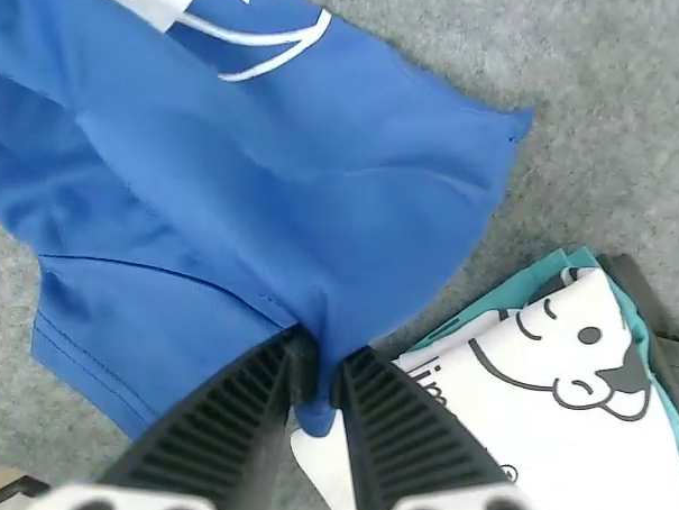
Q1. Next: pixel (281, 481) or pixel (476, 117), which is closer to the camera?
[A] pixel (281, 481) [B] pixel (476, 117)
A1. [B]

Q2. What's the 3D distance pixel (115, 355) to pixel (616, 42)?
[A] 19.9 centimetres [B] 9.3 centimetres [C] 29.1 centimetres [D] 13.6 centimetres
A2. [C]

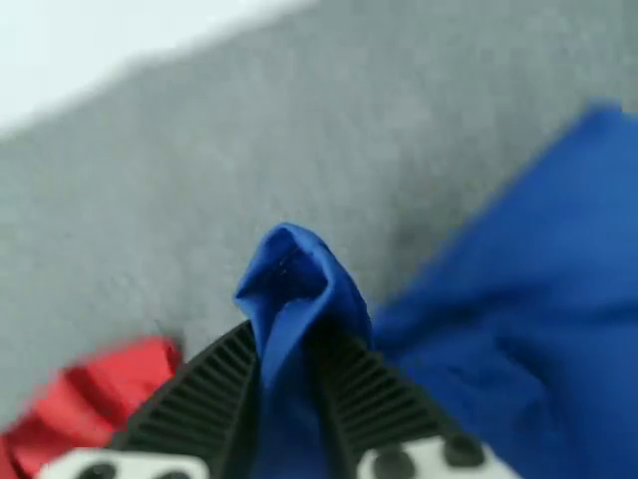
Q3. Next: pixel (101, 225) or the red shirt at (91, 400), which is closer to the camera?
[A] pixel (101, 225) [B] the red shirt at (91, 400)
A3. [B]

Q4. What's the 3D distance pixel (85, 257) to pixel (381, 298)?
[A] 19.9 centimetres [B] 58.1 centimetres [C] 34.0 centimetres [D] 11.6 centimetres
A4. [A]

